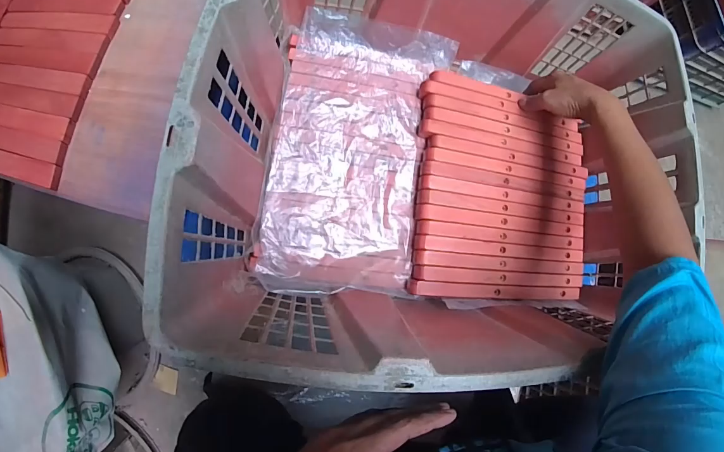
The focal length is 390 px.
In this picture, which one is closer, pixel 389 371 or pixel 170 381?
pixel 389 371

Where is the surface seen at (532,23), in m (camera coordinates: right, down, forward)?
(0.198, -0.239, 0.383)

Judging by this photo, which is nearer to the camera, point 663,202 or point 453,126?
point 663,202

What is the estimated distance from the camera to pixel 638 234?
0.263m

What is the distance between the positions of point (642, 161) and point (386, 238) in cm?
27.7

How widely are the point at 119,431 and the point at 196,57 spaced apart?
73.8 cm

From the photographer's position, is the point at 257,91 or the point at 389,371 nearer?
the point at 389,371

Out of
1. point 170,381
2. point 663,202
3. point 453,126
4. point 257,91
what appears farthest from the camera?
point 170,381

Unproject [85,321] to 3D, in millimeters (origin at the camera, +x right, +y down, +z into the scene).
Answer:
(-373, 134, 415)

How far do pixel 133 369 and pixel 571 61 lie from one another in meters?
0.896

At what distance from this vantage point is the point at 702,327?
0.180 meters

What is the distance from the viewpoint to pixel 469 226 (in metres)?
0.421

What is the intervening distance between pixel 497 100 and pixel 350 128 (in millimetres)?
185

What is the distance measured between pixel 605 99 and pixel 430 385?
330mm

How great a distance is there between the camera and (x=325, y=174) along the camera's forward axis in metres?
0.422

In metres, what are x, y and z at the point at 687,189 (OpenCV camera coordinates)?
(0.353, -0.033, 0.315)

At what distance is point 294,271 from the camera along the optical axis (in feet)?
1.314

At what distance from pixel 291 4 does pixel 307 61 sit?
7.5cm

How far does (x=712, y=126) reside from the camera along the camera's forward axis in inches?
38.23

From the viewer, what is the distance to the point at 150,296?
0.209 metres

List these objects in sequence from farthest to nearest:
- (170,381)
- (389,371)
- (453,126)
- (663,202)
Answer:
(170,381) > (453,126) > (663,202) > (389,371)

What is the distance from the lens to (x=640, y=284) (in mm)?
241

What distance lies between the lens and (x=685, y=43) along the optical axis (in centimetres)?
69.0
